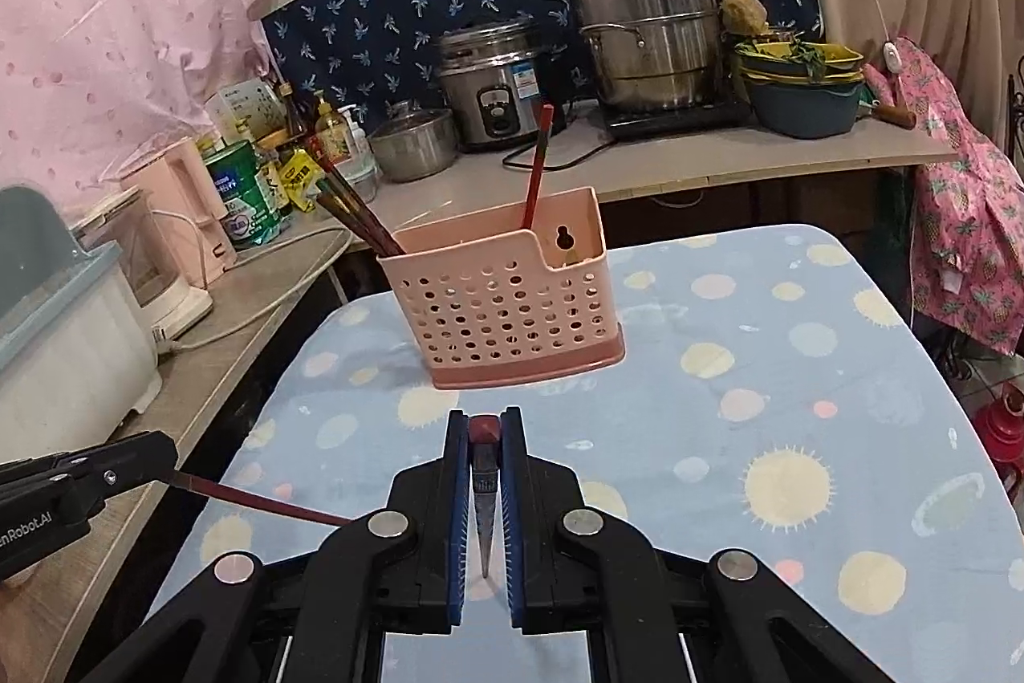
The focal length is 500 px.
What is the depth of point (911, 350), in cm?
31.1
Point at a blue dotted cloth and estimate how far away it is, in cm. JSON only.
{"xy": [774, 415], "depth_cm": 32.3}
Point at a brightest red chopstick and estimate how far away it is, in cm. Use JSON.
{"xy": [547, 111], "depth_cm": 32.5}
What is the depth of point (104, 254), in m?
0.409
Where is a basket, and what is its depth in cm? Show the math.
Location: (493, 306)
Edges: (407, 319), (608, 273)
Apparent size = sqrt((608 - 407)^2 + (319 - 273)^2) = 206 px
True size: about 17.9 cm
Depth = focal length * true size / apparent size = 500 * 17.9 / 206 = 43.4 cm
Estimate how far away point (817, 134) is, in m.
0.669
